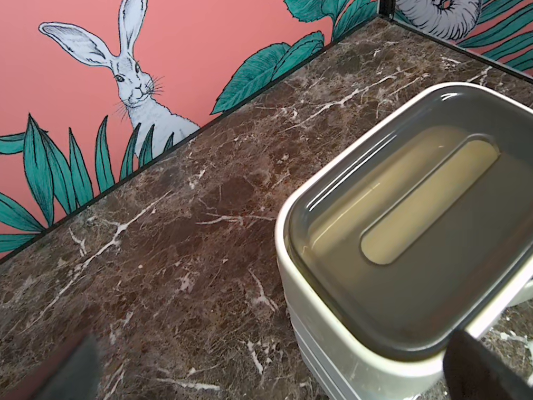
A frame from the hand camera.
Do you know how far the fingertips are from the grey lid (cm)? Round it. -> 15 cm
